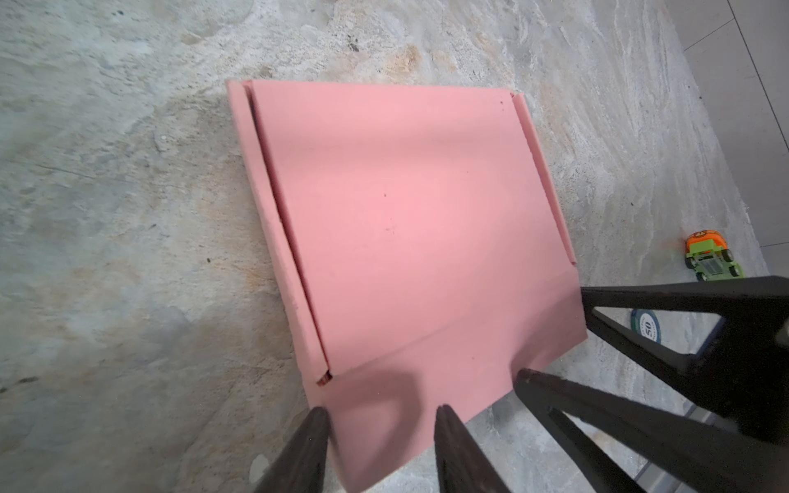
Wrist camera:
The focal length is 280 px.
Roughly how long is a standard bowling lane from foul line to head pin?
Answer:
It's about 18.3 m (60 ft) from the foul line to the head pin.
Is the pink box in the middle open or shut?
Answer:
Shut
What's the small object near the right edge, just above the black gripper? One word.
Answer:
Toy
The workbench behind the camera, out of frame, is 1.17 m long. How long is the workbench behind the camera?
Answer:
The workbench is 1.17 m long.
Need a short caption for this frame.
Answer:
Black gripper at a pink box
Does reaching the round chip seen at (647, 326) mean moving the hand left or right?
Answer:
Right.
